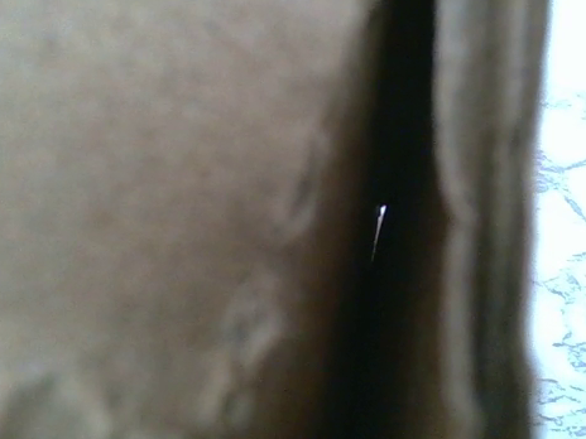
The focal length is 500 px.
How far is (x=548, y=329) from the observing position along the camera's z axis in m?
0.163

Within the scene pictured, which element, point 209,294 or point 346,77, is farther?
point 346,77

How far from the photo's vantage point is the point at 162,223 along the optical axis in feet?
0.614

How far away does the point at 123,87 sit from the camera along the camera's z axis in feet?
0.700

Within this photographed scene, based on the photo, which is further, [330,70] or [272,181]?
[330,70]

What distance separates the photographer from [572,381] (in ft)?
0.511

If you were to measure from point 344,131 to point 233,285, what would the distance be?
0.251 feet

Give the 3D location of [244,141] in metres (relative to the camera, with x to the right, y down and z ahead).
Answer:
(-0.019, -0.031, 0.201)

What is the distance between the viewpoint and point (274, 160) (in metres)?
0.198

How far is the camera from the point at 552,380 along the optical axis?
0.157 meters

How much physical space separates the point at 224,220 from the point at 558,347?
4.98 inches

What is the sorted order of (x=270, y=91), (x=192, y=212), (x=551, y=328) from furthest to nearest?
(x=270, y=91) → (x=192, y=212) → (x=551, y=328)

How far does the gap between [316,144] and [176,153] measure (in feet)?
0.181

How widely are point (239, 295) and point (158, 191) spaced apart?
5.2 cm

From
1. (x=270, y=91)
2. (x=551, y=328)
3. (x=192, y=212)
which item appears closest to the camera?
(x=551, y=328)

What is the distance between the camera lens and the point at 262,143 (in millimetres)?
201

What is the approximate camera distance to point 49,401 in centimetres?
16.2

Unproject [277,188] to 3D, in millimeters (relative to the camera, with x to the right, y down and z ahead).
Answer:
(-6, -12, 193)

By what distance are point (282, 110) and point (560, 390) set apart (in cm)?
14.7

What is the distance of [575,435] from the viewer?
0.149 meters

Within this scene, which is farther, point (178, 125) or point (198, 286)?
point (178, 125)

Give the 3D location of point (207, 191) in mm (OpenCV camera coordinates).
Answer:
(-32, -11, 192)

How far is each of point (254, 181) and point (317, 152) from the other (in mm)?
28
